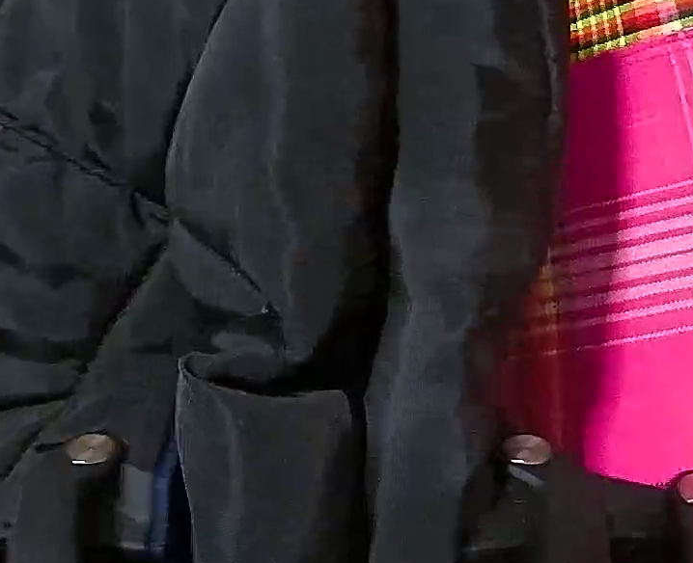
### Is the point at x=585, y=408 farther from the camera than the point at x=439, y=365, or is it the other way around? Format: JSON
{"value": "point at x=585, y=408"}

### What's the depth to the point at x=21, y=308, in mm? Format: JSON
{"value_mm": 138}

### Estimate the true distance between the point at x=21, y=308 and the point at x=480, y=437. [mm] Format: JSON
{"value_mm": 117}

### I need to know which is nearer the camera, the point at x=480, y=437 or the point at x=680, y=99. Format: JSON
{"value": "point at x=480, y=437"}

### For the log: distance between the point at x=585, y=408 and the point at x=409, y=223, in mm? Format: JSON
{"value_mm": 58}

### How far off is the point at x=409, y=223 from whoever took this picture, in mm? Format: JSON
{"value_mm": 103}

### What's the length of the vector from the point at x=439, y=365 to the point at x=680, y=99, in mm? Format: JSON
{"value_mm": 87}

